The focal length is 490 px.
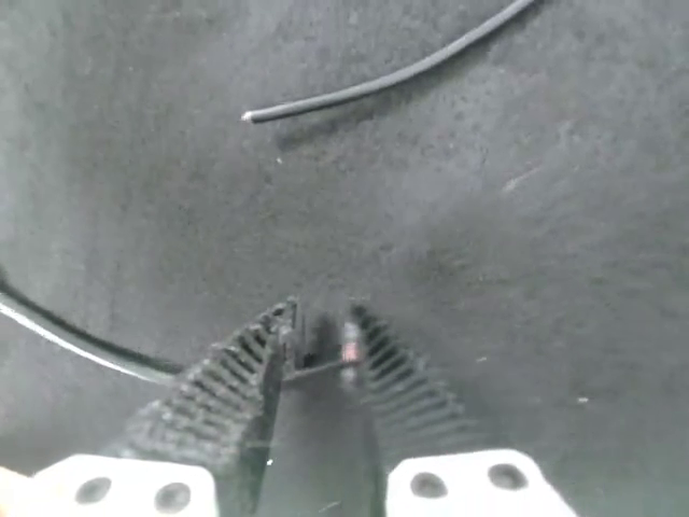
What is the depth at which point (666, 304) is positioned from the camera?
0.120m

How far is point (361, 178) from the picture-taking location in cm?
12.4

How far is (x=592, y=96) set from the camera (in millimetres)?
111

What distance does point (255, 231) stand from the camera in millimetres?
133

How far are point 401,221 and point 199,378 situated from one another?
6.1 cm

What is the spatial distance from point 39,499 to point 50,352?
96mm

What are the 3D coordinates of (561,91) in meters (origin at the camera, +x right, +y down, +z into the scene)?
(0.051, -0.036, 0.112)

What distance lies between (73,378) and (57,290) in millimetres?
29

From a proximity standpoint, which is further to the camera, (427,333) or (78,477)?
(427,333)

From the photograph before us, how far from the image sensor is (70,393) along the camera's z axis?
157 mm

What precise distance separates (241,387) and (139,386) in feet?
0.232

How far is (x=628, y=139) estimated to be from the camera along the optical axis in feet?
0.369

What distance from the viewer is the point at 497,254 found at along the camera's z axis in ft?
0.406

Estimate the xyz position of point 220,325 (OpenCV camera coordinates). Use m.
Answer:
(-0.034, 0.022, 0.142)

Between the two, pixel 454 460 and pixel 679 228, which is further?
pixel 679 228

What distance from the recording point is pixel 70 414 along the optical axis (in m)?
0.159

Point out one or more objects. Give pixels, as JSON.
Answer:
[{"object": "thin dark wire", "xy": [314, 369]}]

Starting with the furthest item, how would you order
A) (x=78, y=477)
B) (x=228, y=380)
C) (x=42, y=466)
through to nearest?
(x=42, y=466) > (x=228, y=380) > (x=78, y=477)
